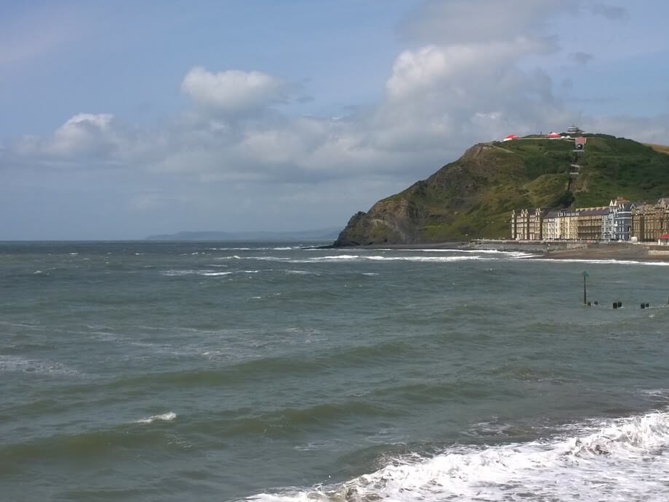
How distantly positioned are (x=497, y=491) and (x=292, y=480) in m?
2.71

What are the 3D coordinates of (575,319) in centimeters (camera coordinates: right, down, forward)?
(932, 270, 3516)

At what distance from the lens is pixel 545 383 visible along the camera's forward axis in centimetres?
1951

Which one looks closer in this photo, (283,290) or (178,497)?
(178,497)

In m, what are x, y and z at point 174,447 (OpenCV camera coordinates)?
(-2.32, 2.92, 14.44)

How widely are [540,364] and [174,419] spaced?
31.8 feet

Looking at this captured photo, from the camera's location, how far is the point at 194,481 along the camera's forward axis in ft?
40.8

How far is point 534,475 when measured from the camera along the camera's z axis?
38.8 ft

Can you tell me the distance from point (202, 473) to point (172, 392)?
21.5 ft

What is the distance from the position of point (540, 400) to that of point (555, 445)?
4.03m

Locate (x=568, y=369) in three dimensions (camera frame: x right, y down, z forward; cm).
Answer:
(555, 283, 2156)

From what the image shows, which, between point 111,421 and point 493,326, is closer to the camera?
point 111,421

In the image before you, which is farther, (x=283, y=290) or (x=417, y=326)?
(x=283, y=290)

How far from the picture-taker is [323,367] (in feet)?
73.8

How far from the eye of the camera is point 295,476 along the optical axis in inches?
492

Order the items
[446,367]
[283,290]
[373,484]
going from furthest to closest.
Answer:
[283,290] > [446,367] > [373,484]

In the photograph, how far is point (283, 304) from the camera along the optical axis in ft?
146

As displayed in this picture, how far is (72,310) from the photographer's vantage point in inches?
1646

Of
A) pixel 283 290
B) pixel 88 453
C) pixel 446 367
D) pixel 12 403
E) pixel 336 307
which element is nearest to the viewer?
pixel 88 453

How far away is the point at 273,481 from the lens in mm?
12290

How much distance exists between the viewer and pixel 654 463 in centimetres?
1218

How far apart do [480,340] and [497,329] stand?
3843 mm

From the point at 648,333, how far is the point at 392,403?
1515 centimetres
